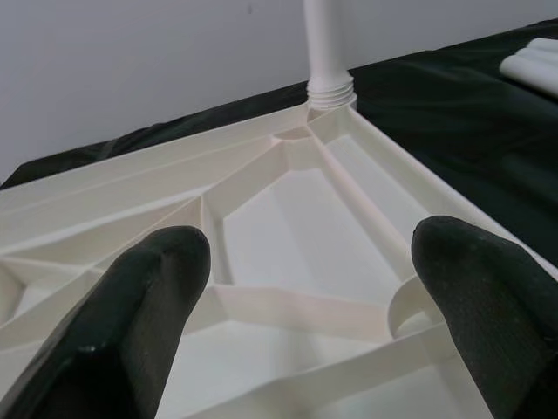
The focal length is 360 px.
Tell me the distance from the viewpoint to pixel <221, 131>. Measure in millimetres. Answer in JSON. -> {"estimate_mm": 401}
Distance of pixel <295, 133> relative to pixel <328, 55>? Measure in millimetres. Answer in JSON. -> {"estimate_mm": 90}
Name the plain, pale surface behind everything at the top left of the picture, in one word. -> Wall
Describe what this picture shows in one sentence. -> Two dark gripper fingers are in front of a white, ribbed plastic panel with a white post standing at its far corner, on a dark cloth against a pale wall.
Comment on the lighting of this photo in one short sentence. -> The lighting is dim and soft, with no harsh glare.
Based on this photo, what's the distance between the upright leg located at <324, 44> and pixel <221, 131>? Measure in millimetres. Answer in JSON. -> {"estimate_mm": 144}
